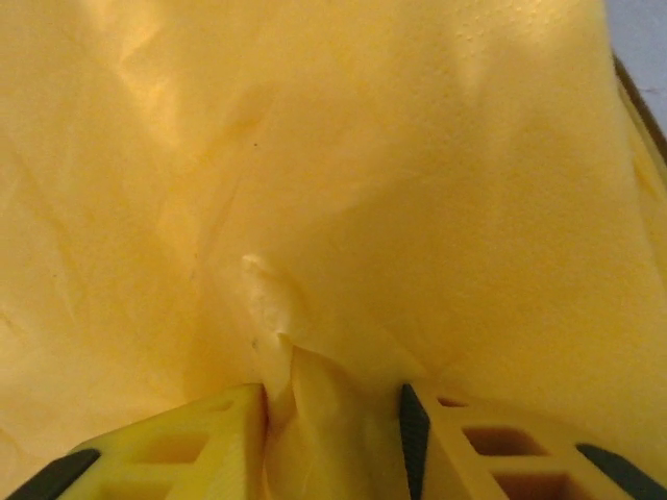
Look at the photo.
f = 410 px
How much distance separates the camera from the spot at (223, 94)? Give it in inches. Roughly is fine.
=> approx. 3in
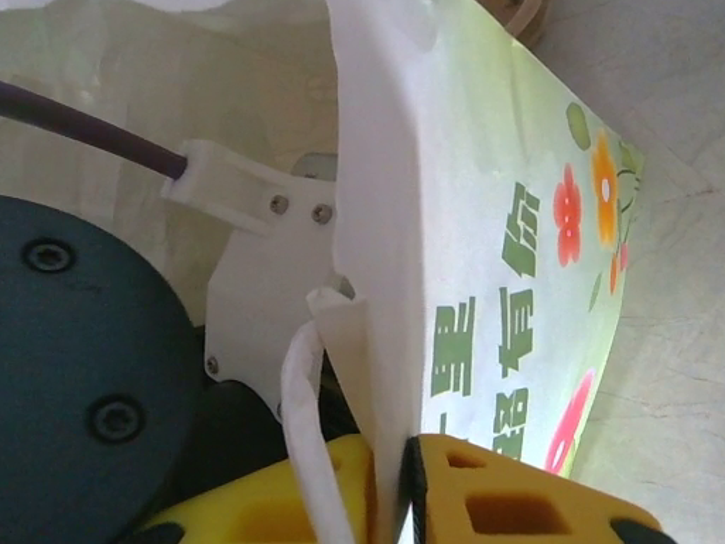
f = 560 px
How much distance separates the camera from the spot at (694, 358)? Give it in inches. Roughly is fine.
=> approx. 10in
